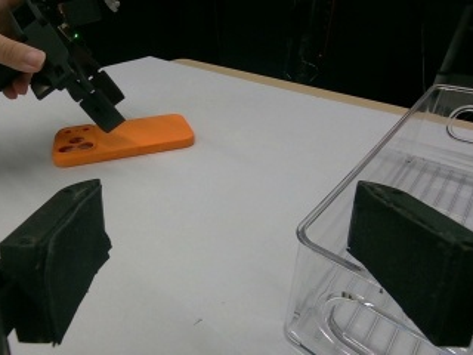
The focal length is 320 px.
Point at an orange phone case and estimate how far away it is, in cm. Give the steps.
Pixel: (157, 133)
Opposite edges: (54, 149), (190, 128)
Size in the image = sqrt((190 - 54)^2 + (149 - 128)^2) = 138 px
True size: about 14.7 cm
Depth = focal length * true size / size in the image = 320 * 14.7 / 138 = 34.1 cm
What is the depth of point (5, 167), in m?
0.327
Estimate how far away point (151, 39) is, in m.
1.609
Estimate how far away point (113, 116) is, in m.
0.301
